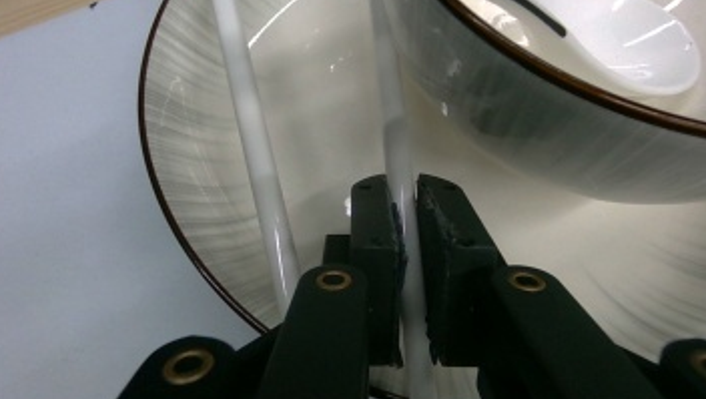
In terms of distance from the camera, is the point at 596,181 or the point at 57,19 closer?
the point at 596,181

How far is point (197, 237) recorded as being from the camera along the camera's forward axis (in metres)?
0.101

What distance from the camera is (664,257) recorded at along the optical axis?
0.367 feet

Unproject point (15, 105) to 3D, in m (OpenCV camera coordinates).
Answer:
(-0.118, -0.033, 0.153)

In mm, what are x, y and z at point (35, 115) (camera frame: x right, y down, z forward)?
(-110, -29, 151)

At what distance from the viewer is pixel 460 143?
132mm

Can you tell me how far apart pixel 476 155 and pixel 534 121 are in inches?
2.43

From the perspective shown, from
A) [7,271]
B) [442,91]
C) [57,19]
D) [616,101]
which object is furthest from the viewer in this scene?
[57,19]

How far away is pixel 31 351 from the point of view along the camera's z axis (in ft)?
0.403

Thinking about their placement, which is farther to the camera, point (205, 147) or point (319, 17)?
point (319, 17)

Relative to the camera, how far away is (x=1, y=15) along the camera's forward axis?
0.199 meters

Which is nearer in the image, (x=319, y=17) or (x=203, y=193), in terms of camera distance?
(x=203, y=193)

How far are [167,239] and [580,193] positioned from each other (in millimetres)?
113

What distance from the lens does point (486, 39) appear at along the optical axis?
0.063m

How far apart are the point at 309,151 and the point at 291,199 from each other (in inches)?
0.66

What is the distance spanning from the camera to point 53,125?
0.490 feet

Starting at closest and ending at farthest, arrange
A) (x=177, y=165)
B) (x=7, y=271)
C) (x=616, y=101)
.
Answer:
(x=616, y=101) → (x=177, y=165) → (x=7, y=271)

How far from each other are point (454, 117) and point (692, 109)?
86 mm

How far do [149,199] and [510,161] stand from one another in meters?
0.108

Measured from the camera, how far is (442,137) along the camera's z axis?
13.4 cm

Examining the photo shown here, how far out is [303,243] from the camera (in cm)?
12.2

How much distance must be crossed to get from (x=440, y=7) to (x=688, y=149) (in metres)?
0.042

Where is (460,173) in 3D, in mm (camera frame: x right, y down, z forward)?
(32, -8, 129)
